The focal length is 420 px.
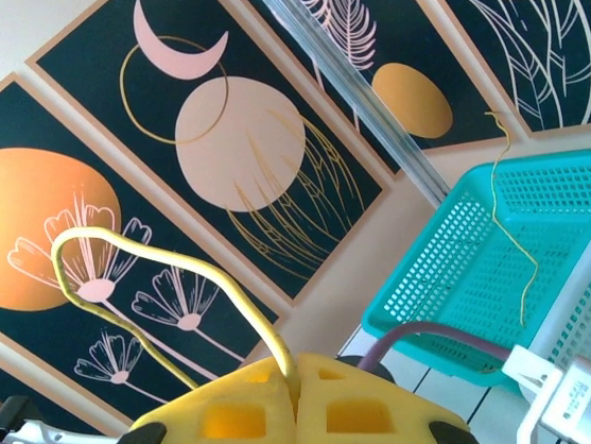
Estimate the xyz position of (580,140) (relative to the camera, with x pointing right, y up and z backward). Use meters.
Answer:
(0.419, 0.119, -0.621)

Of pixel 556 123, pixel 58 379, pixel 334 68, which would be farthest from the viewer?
pixel 334 68

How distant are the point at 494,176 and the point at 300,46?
1.427ft

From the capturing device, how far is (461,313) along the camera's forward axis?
0.655 m

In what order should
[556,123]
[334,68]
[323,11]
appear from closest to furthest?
[556,123] → [323,11] → [334,68]

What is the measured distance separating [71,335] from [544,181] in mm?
791

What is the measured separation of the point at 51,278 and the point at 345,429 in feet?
2.374

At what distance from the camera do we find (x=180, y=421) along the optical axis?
6.3 cm

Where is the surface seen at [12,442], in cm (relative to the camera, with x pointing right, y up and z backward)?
(-21.4, -16.6, -30.7)

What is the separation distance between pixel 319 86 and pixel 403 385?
1.868 feet

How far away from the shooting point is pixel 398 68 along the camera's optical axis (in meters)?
0.756

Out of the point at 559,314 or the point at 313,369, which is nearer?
the point at 313,369

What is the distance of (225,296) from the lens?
78.9 cm

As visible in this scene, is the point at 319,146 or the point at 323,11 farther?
the point at 319,146

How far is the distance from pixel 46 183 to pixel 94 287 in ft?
0.613

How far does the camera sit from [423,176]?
0.931 metres

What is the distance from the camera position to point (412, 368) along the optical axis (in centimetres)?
65.4

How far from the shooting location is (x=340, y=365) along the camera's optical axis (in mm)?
82

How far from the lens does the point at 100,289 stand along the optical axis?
0.699 meters

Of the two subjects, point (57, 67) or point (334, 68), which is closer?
point (57, 67)

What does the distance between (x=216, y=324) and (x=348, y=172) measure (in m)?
0.404

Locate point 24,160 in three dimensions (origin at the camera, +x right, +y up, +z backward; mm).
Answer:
(-425, 96, -641)

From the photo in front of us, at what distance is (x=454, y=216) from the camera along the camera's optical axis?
0.713 metres
